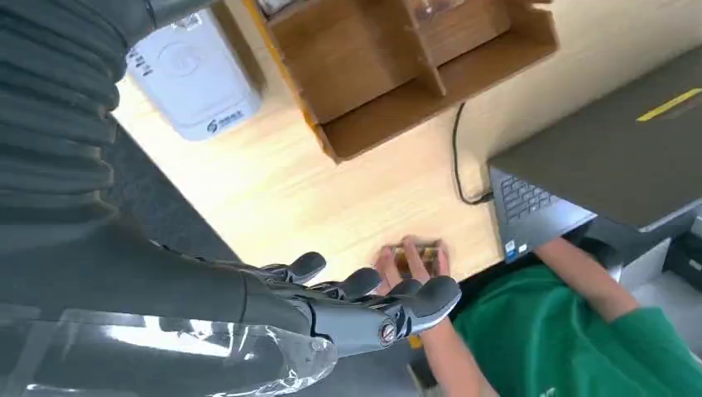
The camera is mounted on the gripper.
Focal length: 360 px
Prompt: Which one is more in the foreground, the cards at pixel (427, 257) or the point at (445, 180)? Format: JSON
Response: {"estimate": "point at (445, 180)"}

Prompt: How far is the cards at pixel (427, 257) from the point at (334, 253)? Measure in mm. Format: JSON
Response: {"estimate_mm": 164}

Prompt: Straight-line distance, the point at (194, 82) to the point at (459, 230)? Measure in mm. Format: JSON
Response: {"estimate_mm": 427}

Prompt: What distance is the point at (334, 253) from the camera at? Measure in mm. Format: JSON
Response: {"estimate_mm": 516}

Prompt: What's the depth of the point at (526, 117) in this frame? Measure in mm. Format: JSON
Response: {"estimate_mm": 459}

